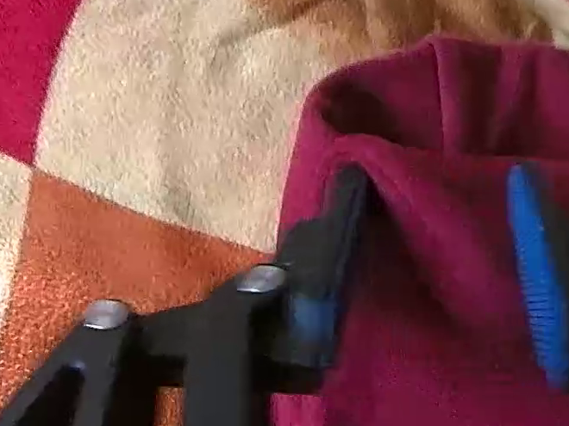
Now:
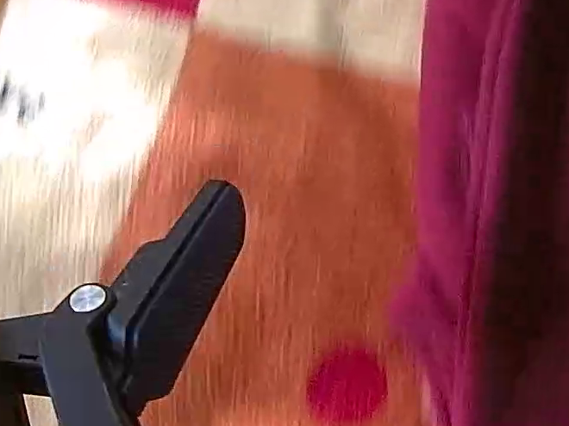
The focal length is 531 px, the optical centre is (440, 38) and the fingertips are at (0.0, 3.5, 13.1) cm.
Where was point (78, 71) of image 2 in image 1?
out of view
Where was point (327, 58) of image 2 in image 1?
[174, 221]
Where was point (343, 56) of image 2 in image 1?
[192, 220]
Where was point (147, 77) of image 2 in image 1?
out of view
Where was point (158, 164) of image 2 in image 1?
[14, 328]
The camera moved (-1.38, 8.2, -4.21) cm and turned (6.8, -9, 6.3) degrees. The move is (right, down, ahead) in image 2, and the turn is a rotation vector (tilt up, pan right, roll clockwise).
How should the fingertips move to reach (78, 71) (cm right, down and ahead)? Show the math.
Same point in image 1: out of view, so can't triangulate
Estimated depth ≈ 17.9 cm
Right of the camera ≈ -14.7 cm
Down from the camera ≈ 1.4 cm
Offset = (right, down, depth) - fingertips = (-14.7, 1.4, 17.9) - (0.0, 3.5, 13.1) = (-14.7, -2.1, 4.8) cm
Would the fingertips close on that exact spot? no
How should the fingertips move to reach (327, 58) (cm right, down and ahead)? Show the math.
Same point in image 1: (174, 221)
Lens distortion: too large to triangulate
Estimated depth ≈ 20.2 cm
Right of the camera = (x - centre x) · depth / focal length = (327 - 440) · 20.2 / 531 = -4.3 cm
Down from the camera = (y - centre y) · depth / focal length = (58 - 38) · 20.2 / 531 = 0.8 cm
Offset = (right, down, depth) - fingertips = (-4.3, 0.8, 20.2) - (0.0, 3.5, 13.1) = (-4.3, -2.7, 7.1) cm
Would the fingertips close on that exact spot? no
